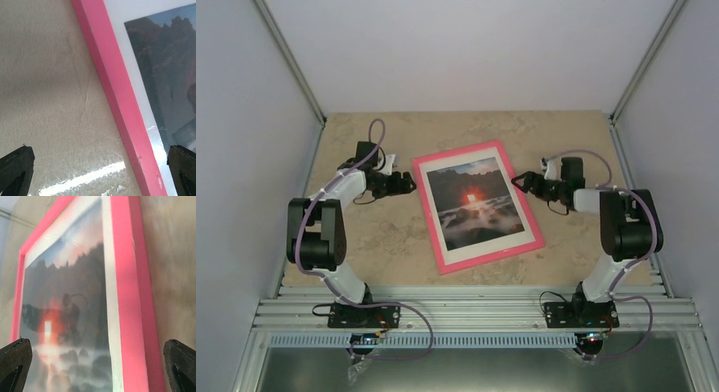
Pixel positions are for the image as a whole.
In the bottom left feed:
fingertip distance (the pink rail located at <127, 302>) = 4.6 cm
